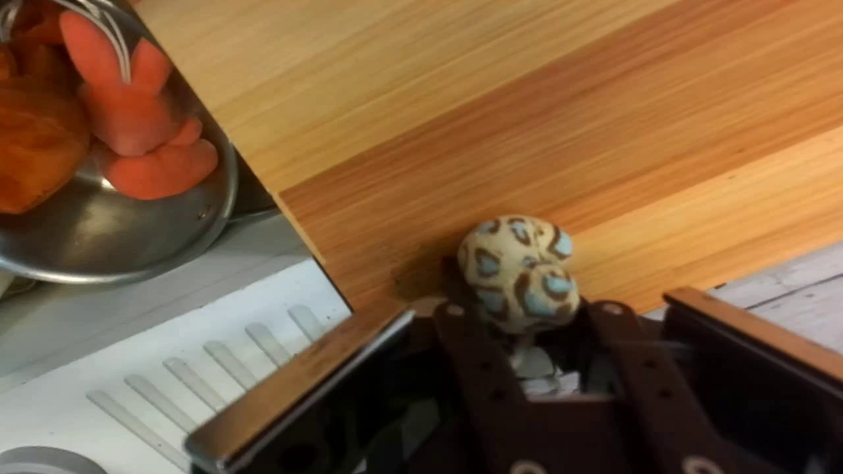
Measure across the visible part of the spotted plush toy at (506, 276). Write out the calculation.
True size: about 2.7 cm
Opposite edges: (467, 282), (563, 268)
Apparent size = sqrt((563 - 467)^2 + (282 - 268)^2) = 97 px
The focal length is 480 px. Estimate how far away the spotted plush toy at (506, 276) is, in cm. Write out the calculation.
Distance = focal length * true size / apparent size = 480 * 2.7 / 97 = 13.4 cm
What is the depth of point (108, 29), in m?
0.170
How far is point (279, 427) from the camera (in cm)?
8.4
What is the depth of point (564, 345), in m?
0.106
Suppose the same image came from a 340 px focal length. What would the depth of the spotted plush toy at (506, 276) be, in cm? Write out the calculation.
Distance = focal length * true size / apparent size = 340 * 2.7 / 97 = 9.5 cm
